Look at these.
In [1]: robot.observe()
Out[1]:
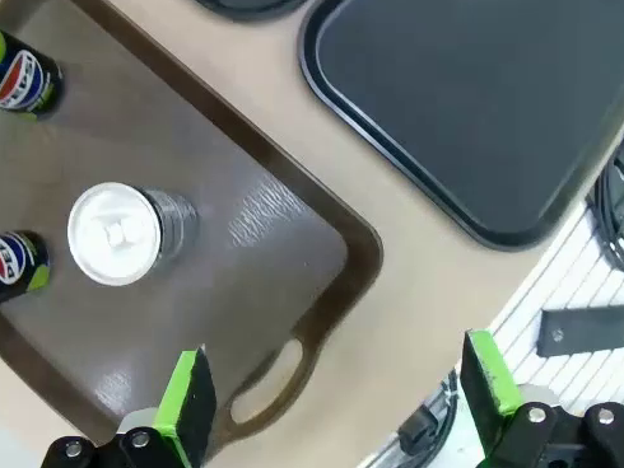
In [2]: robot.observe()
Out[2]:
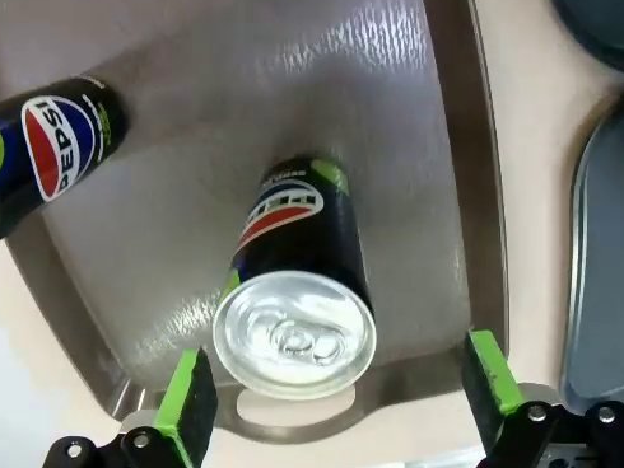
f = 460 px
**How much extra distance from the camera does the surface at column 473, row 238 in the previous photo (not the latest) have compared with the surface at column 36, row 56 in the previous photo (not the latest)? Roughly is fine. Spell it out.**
Seventy-seven millimetres.

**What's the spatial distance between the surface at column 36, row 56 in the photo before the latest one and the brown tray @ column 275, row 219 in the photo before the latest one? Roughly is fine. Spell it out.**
Two hundred twenty millimetres.

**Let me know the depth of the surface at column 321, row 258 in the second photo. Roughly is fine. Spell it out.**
One hundred forty millimetres.

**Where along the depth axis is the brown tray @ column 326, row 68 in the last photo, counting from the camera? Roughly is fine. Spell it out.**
Two hundred seventeen millimetres.

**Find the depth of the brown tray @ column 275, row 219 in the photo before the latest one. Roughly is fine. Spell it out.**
Three hundred forty-seven millimetres.

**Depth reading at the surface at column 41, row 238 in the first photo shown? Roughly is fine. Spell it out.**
Three hundred thirty-eight millimetres.

